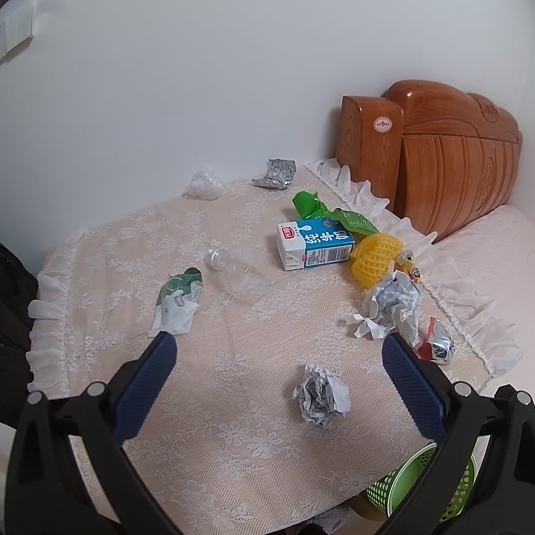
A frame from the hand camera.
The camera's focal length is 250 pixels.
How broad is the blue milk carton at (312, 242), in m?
0.073 meters

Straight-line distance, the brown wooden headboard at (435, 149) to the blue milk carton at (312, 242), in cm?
53.4 centimeters

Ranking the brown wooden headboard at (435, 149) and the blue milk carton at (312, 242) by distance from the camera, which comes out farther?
the brown wooden headboard

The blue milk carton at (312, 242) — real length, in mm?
113 millimeters

